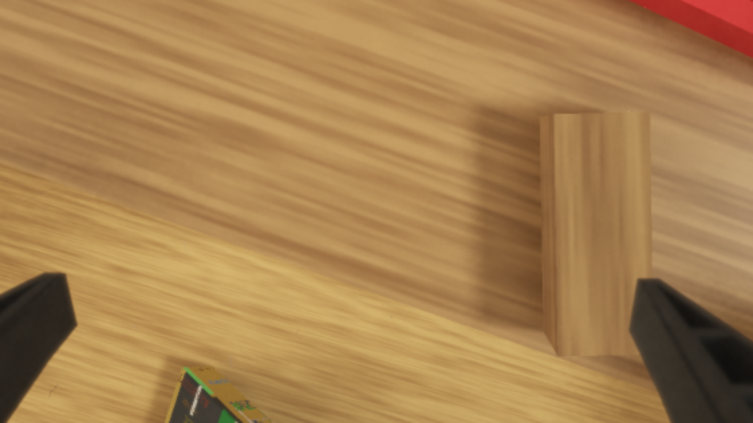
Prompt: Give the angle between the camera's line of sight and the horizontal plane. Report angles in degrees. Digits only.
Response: 82

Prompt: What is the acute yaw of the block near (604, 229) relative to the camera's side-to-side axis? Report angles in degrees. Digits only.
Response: 88

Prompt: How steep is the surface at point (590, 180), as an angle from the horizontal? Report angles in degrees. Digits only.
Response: 0

